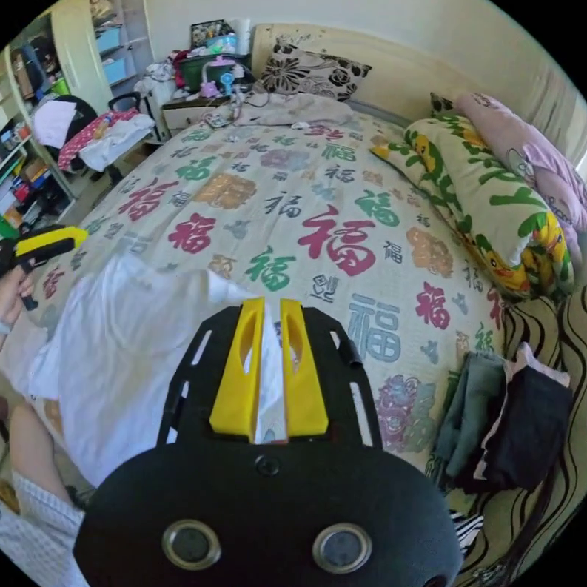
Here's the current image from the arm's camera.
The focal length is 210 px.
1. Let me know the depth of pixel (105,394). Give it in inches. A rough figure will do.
12
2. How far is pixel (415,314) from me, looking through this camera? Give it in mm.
482
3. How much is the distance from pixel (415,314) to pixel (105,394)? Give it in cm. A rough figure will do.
77
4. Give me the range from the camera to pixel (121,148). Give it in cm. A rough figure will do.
77
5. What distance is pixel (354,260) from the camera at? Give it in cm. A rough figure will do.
53
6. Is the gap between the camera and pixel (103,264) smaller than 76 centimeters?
yes
